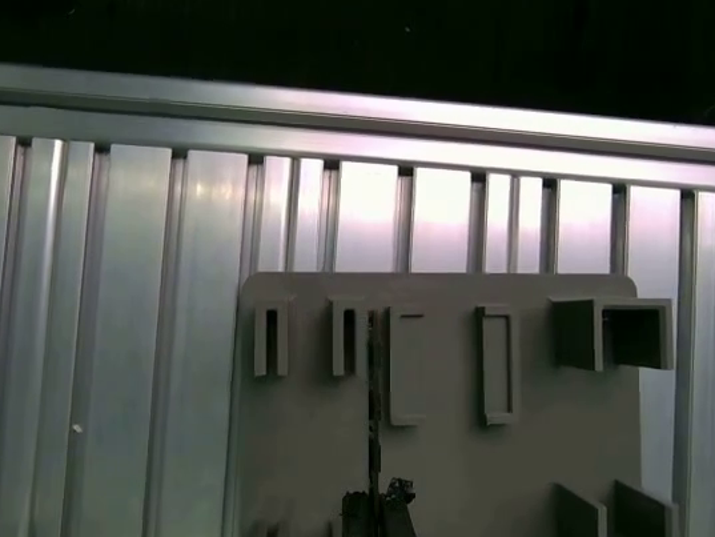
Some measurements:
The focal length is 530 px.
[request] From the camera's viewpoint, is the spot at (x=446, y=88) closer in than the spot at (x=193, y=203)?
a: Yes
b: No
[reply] b
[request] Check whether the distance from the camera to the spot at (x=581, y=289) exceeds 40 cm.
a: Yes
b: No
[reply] b
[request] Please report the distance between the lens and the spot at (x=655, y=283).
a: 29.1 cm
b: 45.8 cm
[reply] a
